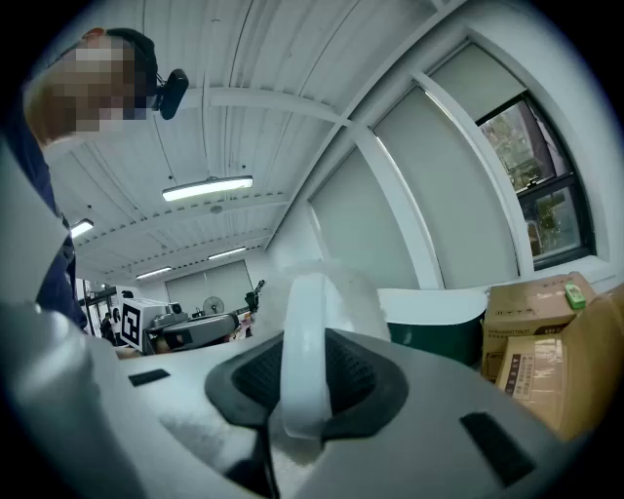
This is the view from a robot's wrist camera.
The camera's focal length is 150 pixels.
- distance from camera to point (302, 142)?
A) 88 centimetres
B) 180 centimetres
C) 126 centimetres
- B) 180 centimetres
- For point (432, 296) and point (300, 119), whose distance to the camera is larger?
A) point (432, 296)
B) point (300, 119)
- B) point (300, 119)
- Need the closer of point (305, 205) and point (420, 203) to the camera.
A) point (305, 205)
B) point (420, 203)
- B) point (420, 203)
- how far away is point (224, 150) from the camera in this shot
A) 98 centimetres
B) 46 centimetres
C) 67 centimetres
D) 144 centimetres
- D) 144 centimetres
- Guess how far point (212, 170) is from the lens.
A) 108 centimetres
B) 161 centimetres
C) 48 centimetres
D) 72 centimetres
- B) 161 centimetres
